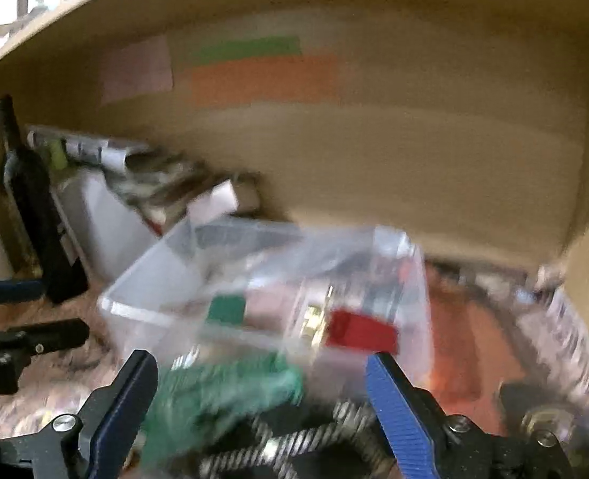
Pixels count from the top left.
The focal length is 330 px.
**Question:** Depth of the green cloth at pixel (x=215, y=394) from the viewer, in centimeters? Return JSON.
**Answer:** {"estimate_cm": 16.2}

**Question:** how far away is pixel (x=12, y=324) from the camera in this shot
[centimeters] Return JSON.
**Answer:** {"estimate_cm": 31.5}

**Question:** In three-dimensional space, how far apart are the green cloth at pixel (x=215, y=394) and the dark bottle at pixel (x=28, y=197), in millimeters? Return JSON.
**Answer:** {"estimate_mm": 346}

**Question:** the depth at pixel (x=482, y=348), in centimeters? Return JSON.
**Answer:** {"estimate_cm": 28.2}

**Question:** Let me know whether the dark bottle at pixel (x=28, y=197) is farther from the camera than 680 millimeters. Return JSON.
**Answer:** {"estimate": false}

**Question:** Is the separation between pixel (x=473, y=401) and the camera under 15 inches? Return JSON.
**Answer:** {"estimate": true}

